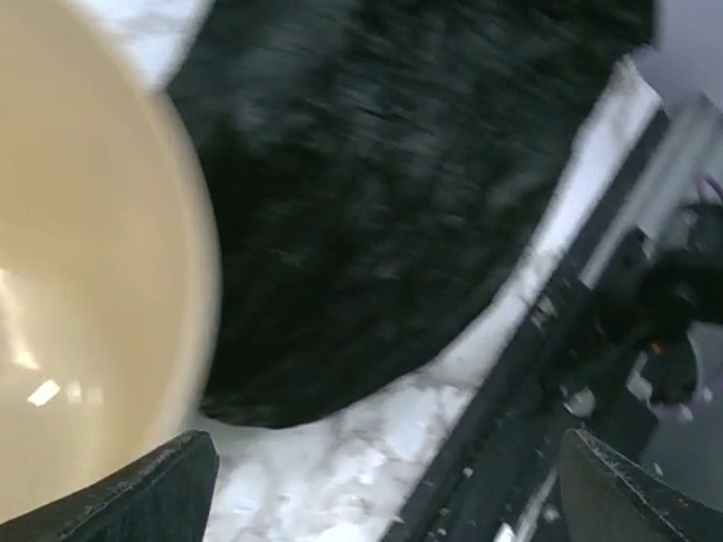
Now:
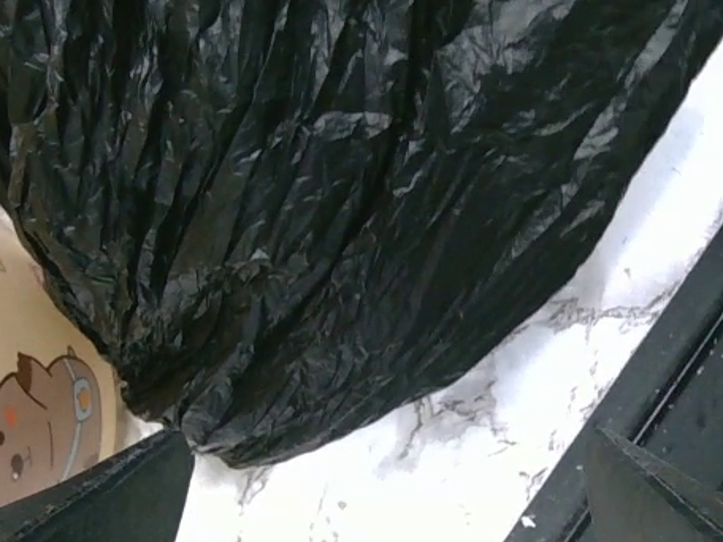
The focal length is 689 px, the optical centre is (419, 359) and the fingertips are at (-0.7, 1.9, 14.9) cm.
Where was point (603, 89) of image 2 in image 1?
[500, 253]
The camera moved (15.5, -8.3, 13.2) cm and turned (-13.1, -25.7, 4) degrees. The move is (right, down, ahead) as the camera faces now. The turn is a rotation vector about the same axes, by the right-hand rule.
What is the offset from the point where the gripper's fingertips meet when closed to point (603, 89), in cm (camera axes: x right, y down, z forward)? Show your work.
Match in image 1: (500, 253)
Lens distortion: small
With the camera's turn undone = (500, 253) rotated by (13.1, 25.7, -4) degrees = (861, 24)
Disparity in x = 861 - 603 = 258 px
Pixels from centre = 861 - 419 = 442 px
Depth = (focal length × move right - pixels from centre × move ahead) / disparity = (689 × 15.5 - 442 × 13.2) / 258 = (10679.5 - 5834.4) / 258 = 4845.1 / 258 = 18.8 cm
Right of the camera = (x - centre x) × depth / focal length = (603 - 419) × 18.8 / 689 = 5.0 cm
Down from the camera = (y - centre y) × depth / focal length = (89 - 359) × 18.8 / 689 = -7.4 cm
From the fingertips = (right, down, depth) - fingertips = (5.0, -7.4, 18.8) - (-0.7, 1.9, 14.9) = (5.7, -9.3, 3.9) cm
Would the fingertips close on that exact spot? no
